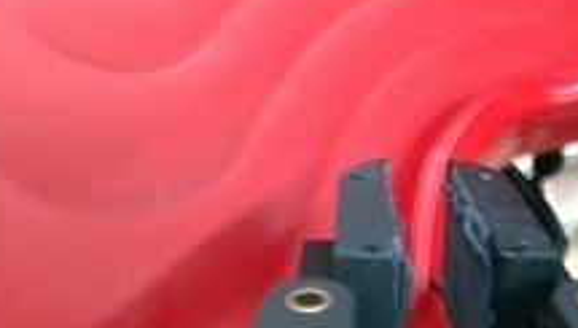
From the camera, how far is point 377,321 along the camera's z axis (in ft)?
0.261

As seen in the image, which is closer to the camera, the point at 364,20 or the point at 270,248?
the point at 270,248

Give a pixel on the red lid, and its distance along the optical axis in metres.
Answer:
(60, 82), 0.125 metres

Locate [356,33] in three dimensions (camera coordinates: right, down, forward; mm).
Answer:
(18, -35, 157)

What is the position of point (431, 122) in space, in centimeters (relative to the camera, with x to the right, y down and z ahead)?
(3.8, -1.1, 15.3)

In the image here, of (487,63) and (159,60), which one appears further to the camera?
(487,63)

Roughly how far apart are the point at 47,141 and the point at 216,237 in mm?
39

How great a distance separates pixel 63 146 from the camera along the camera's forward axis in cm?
12.3

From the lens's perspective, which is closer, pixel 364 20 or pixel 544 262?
pixel 544 262

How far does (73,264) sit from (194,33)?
5.8cm

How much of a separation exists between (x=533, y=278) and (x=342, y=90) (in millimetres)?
86

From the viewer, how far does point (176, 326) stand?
12.6cm

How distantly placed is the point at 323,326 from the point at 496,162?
95mm

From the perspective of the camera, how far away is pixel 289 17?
151 millimetres

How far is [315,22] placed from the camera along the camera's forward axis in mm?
154

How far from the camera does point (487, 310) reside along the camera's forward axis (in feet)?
0.255

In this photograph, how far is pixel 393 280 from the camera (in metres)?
0.079

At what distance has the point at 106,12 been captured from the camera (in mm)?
132
